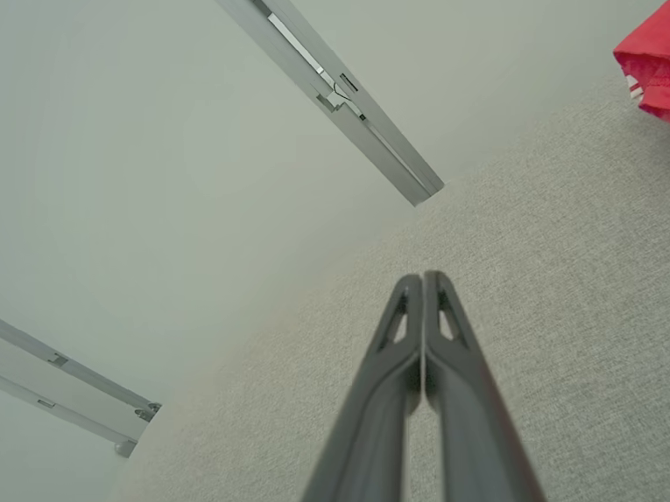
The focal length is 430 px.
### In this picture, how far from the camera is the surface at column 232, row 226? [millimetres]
It's about 907 mm away.

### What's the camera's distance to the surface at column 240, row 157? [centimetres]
81 cm or so.

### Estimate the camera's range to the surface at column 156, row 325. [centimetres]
111 cm.

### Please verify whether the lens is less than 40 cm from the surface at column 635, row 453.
Yes

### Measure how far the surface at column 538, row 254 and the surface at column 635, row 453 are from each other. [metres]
roughly 0.14 m

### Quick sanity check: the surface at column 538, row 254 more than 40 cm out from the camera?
No

